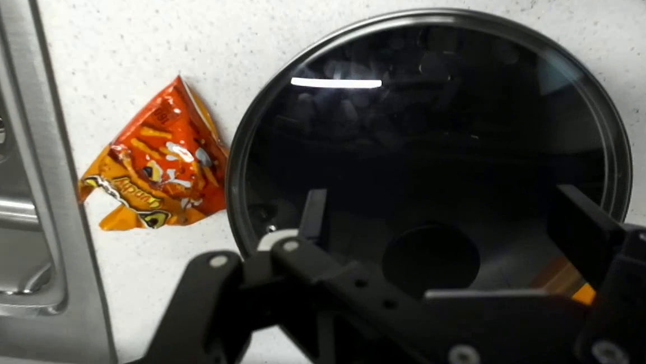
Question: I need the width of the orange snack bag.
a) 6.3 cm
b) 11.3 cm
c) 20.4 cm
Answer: b

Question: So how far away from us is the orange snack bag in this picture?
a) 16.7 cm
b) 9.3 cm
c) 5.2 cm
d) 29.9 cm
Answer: d

